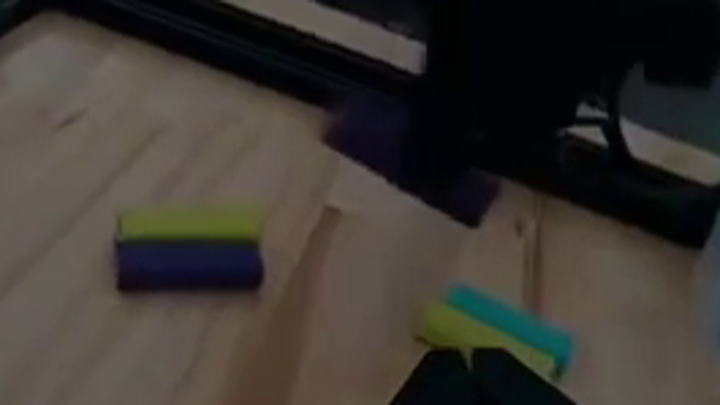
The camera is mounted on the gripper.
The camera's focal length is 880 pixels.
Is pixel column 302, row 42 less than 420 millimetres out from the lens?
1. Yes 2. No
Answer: 2
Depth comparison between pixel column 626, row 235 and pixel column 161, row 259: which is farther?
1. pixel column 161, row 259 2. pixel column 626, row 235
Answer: 2
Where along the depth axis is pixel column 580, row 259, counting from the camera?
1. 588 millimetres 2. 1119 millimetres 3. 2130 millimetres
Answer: 1
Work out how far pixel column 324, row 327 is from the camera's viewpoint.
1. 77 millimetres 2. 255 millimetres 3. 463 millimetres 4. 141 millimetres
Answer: 3
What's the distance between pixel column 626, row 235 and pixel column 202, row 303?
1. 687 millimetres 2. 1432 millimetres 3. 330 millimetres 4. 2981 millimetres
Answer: 3
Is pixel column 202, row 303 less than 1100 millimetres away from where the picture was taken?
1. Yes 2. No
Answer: 1
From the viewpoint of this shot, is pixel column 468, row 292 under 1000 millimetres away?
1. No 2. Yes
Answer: 2
